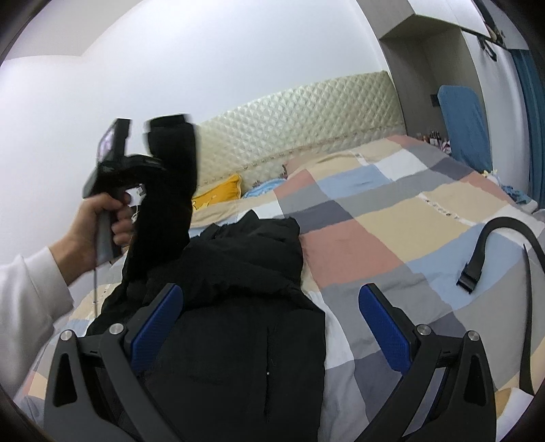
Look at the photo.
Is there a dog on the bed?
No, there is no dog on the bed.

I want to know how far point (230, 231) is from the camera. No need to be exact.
25 inches.

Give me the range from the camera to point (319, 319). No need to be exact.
11 inches.

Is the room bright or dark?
The room is brightly lit.

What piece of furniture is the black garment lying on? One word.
Bed

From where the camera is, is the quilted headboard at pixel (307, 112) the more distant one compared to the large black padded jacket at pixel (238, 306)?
Yes.

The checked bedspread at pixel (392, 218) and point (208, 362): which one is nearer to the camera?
Point (208, 362).

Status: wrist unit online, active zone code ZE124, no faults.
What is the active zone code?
The active zone code is ZE124.

